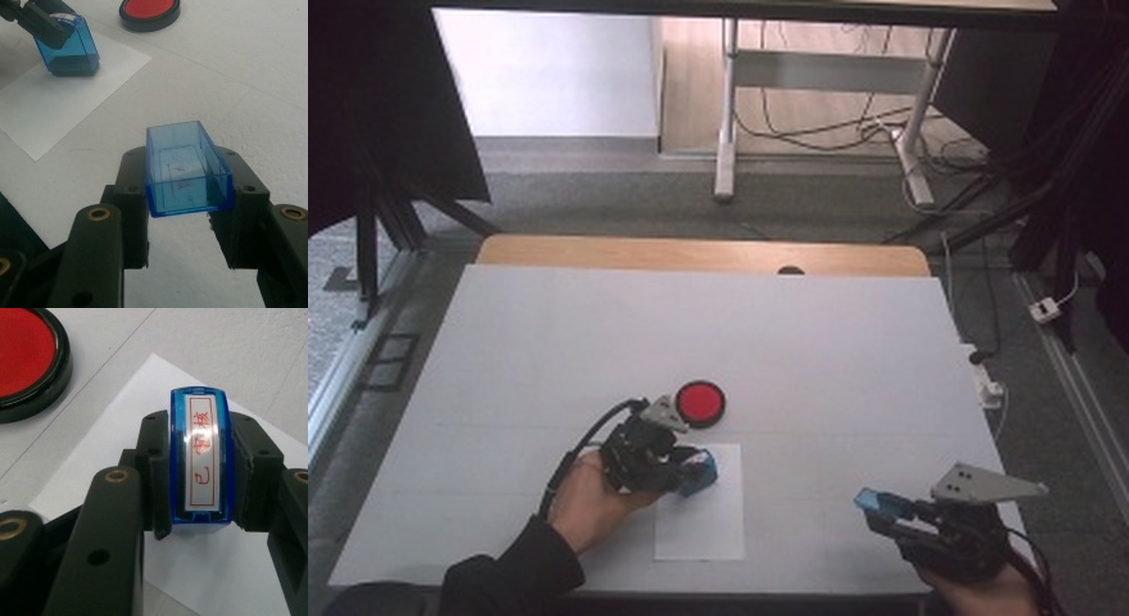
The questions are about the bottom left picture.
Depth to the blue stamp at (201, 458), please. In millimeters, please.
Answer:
About 96 mm.
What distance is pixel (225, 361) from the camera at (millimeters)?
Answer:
About 165 mm.
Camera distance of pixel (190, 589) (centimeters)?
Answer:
About 12.3 cm.
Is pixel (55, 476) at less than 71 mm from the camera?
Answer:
No.
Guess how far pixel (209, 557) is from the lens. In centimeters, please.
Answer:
About 12.9 cm.
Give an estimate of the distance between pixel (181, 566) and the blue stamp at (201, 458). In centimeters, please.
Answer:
About 5.7 cm.
